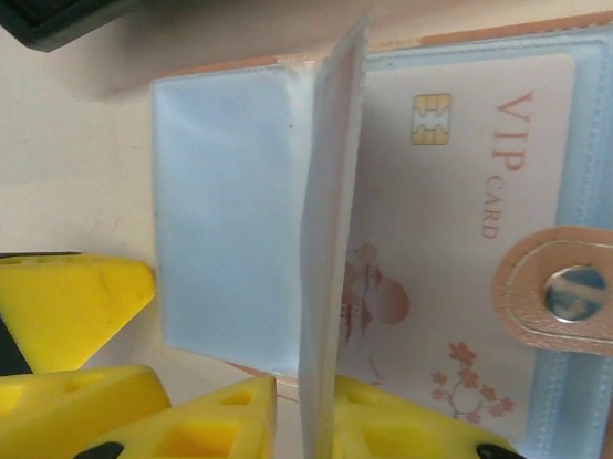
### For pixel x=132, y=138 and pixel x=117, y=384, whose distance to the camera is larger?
pixel x=132, y=138

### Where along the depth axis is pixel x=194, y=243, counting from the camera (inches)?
approximately 6.3 inches

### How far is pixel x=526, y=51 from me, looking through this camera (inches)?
approximately 3.7 inches

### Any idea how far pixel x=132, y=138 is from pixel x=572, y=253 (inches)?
approximately 6.4 inches

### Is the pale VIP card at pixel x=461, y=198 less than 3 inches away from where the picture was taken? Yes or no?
no

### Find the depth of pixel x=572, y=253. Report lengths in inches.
approximately 3.5 inches

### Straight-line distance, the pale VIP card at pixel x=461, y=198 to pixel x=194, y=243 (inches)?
approximately 3.8 inches

